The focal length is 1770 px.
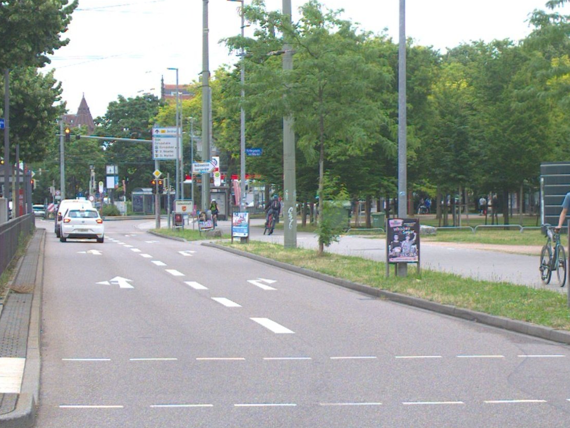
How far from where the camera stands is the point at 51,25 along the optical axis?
2883 centimetres

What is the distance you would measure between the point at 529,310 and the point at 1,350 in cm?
825

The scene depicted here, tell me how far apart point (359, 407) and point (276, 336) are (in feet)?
22.2

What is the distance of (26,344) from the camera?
1856cm

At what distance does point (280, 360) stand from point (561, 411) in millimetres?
4610

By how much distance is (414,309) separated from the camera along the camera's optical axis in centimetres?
2632

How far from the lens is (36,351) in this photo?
1813 centimetres

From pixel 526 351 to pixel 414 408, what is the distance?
548cm

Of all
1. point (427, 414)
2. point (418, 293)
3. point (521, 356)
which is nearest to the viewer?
point (427, 414)

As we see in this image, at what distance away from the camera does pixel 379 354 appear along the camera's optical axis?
60.6 feet

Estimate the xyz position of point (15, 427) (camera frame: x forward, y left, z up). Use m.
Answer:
(11.89, 1.82, -1.43)

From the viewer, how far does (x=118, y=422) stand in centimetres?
1272

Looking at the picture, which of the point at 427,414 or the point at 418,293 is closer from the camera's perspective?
the point at 427,414

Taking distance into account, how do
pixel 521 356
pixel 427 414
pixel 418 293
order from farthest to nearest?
pixel 418 293, pixel 521 356, pixel 427 414

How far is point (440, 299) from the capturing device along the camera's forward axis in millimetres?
27913

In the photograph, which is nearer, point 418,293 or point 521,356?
point 521,356

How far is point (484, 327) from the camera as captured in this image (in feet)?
73.7

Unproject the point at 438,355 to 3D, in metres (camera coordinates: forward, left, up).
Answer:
(18.44, -1.60, -1.46)

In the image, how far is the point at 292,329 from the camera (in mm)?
21654

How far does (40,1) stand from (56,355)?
1206 cm

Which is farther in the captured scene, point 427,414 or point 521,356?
point 521,356

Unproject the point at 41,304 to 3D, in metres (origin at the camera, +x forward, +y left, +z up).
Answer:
(23.42, 3.23, -1.19)

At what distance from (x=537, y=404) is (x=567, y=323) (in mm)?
7823
